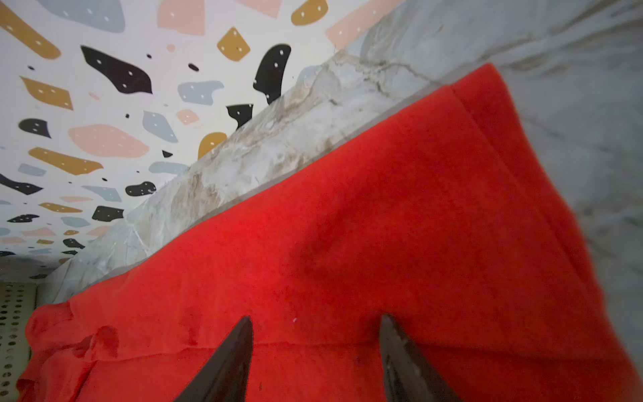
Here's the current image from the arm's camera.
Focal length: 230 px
The spot at (x=461, y=320) sits 82 millimetres from the camera.
The spot at (x=304, y=94) sits 167 millimetres from the camera.
The spot at (x=405, y=359) sits 69 millimetres from the camera.
The spot at (x=368, y=361) sits 97 millimetres from the camera.
The spot at (x=151, y=129) sits 225 millimetres from the camera.
The spot at (x=444, y=359) sits 83 millimetres from the camera.
